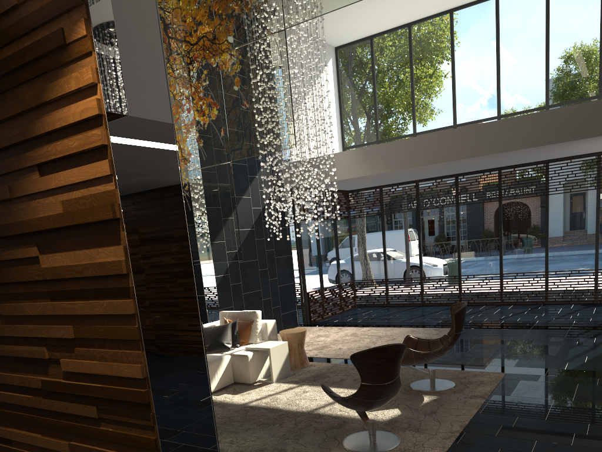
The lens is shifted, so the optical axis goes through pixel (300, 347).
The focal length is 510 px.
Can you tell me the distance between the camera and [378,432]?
4.49 m

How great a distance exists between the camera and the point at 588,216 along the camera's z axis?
31.6ft

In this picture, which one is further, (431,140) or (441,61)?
(441,61)

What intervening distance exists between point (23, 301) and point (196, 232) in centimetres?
127

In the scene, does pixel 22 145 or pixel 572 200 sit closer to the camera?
pixel 22 145

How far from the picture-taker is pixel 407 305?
11.9m

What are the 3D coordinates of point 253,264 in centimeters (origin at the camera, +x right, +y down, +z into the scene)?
(-87, -152, 927)

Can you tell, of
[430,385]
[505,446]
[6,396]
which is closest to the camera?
[6,396]

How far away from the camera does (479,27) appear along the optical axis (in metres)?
9.89

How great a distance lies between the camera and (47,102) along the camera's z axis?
1.78 m

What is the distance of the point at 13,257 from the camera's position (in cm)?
211

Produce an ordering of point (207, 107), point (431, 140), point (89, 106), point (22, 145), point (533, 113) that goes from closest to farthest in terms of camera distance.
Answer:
point (89, 106) → point (22, 145) → point (207, 107) → point (533, 113) → point (431, 140)

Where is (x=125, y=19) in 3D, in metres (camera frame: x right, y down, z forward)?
(-0.59, -1.11, 1.72)

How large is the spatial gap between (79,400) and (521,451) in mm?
3228

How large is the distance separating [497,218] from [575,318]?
9.43 feet

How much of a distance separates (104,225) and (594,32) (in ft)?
34.8

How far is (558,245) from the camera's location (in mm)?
10004

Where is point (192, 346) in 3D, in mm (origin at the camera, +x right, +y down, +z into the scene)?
(-434, -6, 2026)

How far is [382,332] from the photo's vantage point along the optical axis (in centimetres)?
904

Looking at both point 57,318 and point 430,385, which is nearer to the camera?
point 57,318

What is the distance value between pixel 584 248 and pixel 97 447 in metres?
10.2

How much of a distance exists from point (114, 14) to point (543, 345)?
681 cm

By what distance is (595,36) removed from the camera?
8957 millimetres
